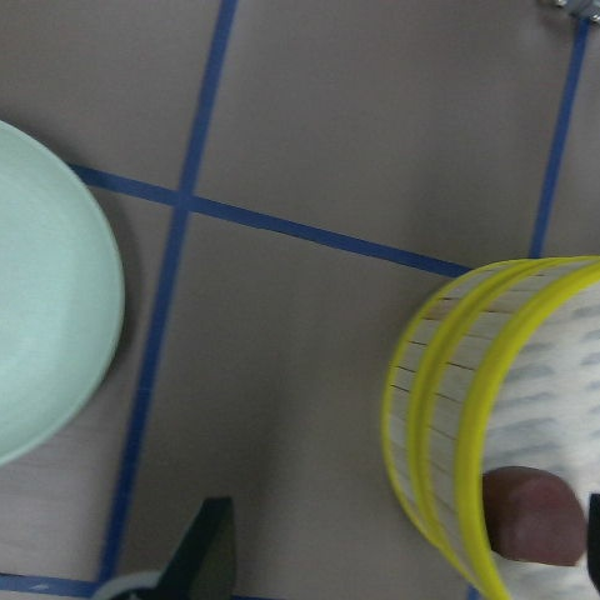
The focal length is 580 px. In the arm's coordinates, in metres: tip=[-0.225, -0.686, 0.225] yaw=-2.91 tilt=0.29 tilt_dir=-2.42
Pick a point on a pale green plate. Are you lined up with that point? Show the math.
Pale green plate: pixel (40, 269)
Spot straight below the gripper: (294, 400)
Error right in the picture ≈ -0.150 m
Error up in the picture ≈ 0.085 m
Picture right, in the arm's axes = (cos(yaw), sin(yaw)) = (cos(-2.91), sin(-2.91)) = (-0.973, -0.230)
Picture up, in the arm's axes = (-sin(yaw), cos(yaw)) = (0.230, -0.973)
Move = error right · picture right + error up · picture up = -0.150 · (-0.973, -0.230) + 0.085 · (0.230, -0.973) = (0.166, -0.048) m
Target = tip + move = (-0.225, -0.686) + (0.166, -0.048) = (-0.059, -0.734) m
Length of the move = √(0.166² + (-0.048)²) = 0.173 m
Lined up (within 0.02 m)? 0.173 ≥ 0.02, so no
